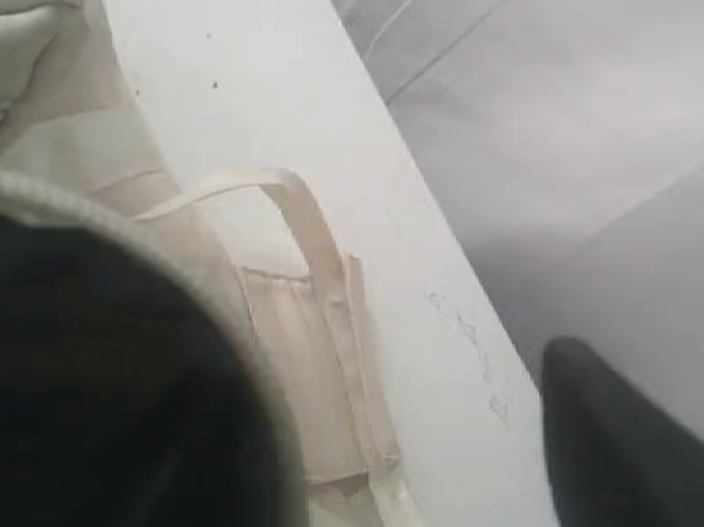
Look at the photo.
Measured left/right from the fingertips, the satiny cream strap at (x=331, y=290) sits 2.4 cm to the left.
The estimated depth of the satiny cream strap at (x=331, y=290) from the camera is 44.4 cm.
